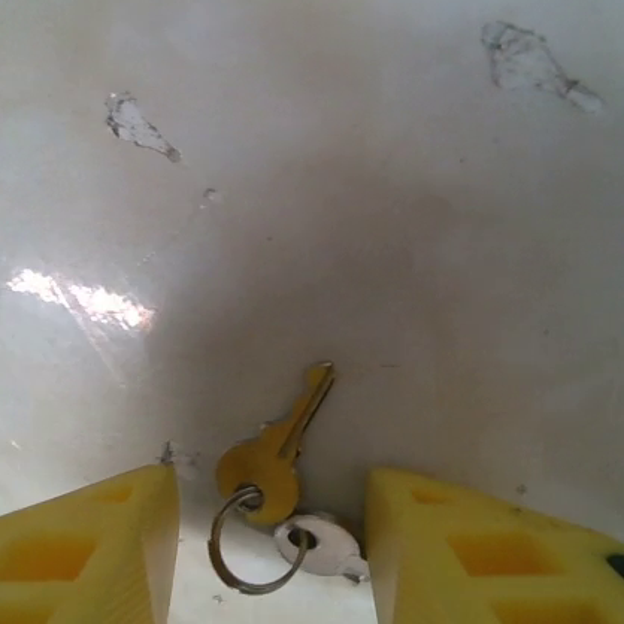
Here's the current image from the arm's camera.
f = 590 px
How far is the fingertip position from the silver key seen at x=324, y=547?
1.4 cm

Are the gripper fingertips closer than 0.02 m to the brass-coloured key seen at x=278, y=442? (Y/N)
Y

